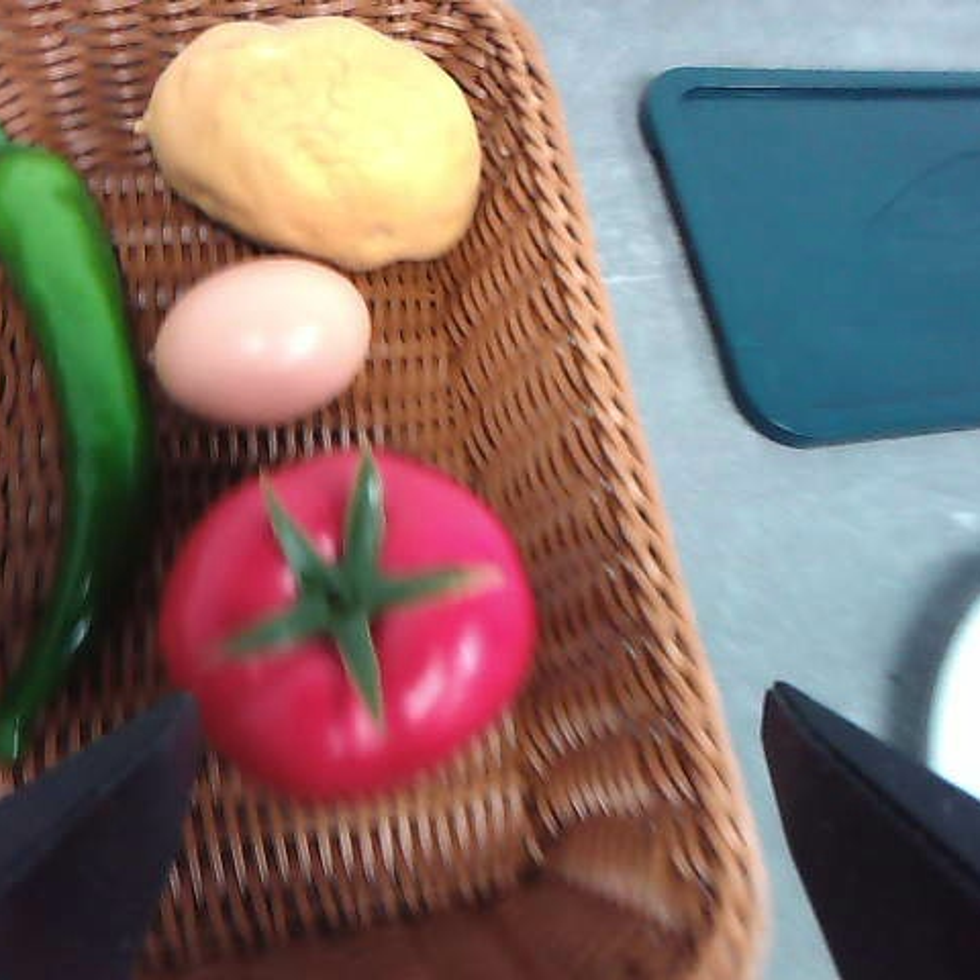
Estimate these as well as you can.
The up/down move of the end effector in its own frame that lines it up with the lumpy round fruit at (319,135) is 7 cm up.
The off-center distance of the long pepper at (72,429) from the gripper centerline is 11 cm to the left.
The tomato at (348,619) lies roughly 8 cm from the fingertips.
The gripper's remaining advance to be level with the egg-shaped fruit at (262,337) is 14 cm.
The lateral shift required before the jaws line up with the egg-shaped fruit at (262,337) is 6 cm to the left.
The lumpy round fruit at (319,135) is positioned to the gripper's left.
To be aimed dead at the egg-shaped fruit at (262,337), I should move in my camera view up.
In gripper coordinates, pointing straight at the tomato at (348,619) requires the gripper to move down.
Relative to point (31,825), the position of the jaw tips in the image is higher.
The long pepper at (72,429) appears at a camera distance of 24 cm.
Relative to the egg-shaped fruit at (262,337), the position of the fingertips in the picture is lower.
